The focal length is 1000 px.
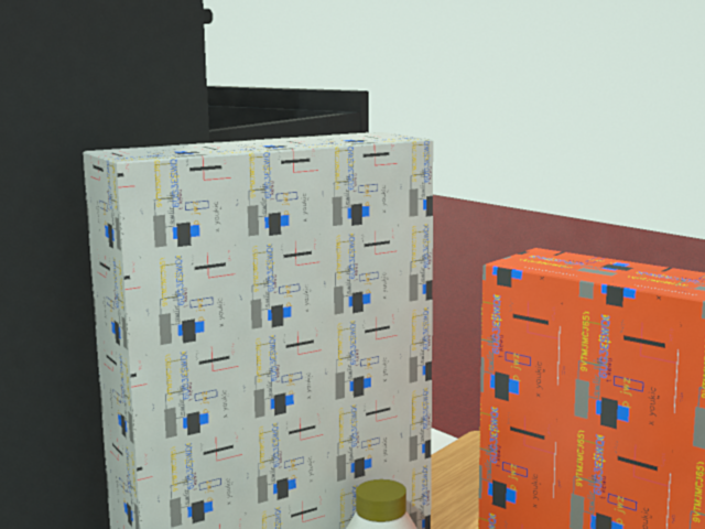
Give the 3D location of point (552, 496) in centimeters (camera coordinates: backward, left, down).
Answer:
(-60.0, -12.1, 14.0)

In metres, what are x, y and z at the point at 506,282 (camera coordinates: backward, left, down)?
(-0.594, -0.092, 0.011)

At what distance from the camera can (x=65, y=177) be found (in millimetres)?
569

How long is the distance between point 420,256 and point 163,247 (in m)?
0.162

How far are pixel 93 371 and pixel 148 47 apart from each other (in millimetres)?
197

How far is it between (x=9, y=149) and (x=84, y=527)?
232 mm

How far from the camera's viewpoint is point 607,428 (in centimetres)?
56.7

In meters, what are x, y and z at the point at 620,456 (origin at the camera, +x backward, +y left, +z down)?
(-0.565, -0.153, 0.109)

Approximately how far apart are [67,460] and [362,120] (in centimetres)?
38.7

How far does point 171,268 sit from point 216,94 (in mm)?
430

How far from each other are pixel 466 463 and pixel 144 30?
1.507 ft

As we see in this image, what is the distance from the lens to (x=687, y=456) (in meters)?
0.538

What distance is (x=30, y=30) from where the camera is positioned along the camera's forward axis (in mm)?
538

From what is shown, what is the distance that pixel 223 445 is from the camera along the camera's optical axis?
560 millimetres

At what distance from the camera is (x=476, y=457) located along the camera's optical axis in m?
0.872

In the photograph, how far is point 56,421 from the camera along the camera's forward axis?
0.584 meters

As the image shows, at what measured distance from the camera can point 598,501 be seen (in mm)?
580

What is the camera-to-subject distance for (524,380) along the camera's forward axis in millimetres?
598
